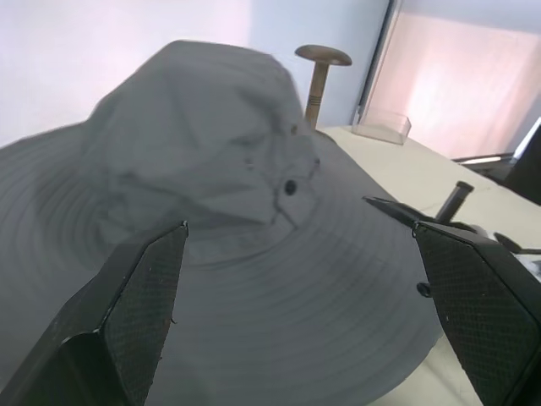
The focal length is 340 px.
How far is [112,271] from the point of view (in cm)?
7.0

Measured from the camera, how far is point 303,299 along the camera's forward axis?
6.46 inches

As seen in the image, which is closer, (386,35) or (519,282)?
(519,282)

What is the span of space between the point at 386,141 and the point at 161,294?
901 millimetres

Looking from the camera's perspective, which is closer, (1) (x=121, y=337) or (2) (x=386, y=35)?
(1) (x=121, y=337)

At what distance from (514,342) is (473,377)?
0.017m

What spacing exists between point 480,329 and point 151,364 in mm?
74

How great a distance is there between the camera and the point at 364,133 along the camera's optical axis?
2.949 ft

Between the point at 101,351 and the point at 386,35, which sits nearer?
the point at 101,351

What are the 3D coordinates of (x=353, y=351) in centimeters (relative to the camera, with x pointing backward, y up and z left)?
(-14.5, -6.5, -3.6)

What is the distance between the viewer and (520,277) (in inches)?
2.73

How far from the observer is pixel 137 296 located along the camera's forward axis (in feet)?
0.228

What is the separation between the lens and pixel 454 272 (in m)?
0.084

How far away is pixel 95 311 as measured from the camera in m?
0.060

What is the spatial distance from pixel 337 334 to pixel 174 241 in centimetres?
9.4

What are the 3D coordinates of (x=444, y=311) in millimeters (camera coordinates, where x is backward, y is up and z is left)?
(-87, -28, -45)

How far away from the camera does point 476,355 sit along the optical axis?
7.4cm

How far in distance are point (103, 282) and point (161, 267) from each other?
19 millimetres

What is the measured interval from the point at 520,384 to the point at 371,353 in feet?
0.286

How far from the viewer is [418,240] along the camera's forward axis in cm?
10.3

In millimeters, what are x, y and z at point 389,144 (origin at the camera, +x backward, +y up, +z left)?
(-886, 160, -313)
